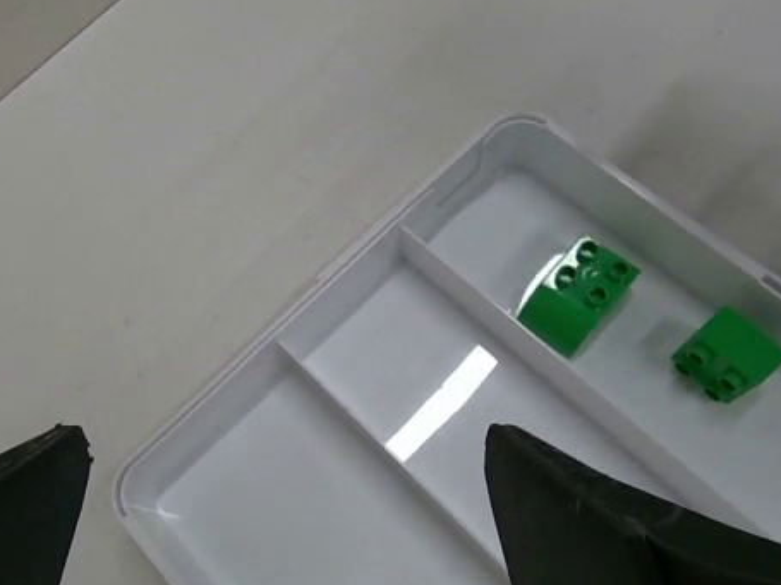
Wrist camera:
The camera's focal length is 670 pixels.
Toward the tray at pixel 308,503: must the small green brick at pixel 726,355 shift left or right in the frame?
Left
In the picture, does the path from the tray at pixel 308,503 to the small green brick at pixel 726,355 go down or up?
Up
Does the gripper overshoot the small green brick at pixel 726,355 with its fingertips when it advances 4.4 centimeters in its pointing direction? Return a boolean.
False
